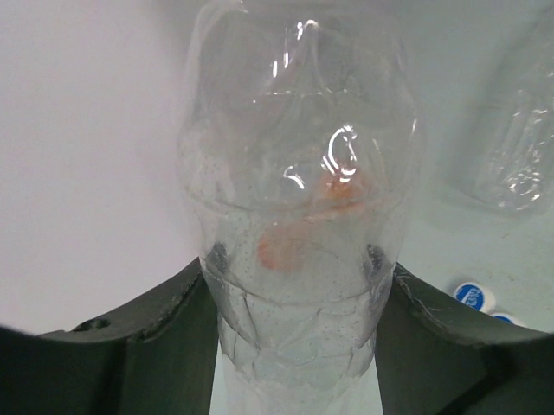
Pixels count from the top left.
Which one is more in the foreground, the spot at pixel (85, 115) or the spot at pixel (469, 115)?
spot at pixel (469, 115)

Which of the two, the spot at pixel (101, 337) or the spot at pixel (116, 61), is further from the camera?
spot at pixel (116, 61)

Say the depth of the spot at pixel (421, 140). (Unit: centimetres) Digits only.
41.1

So which is further, the spot at pixel (399, 303) or the spot at pixel (160, 106)?
spot at pixel (160, 106)

How far apart are the spot at pixel (160, 106) and the spot at pixel (469, 115) in real space, point to point (centimetres)? Digits only.
46.1

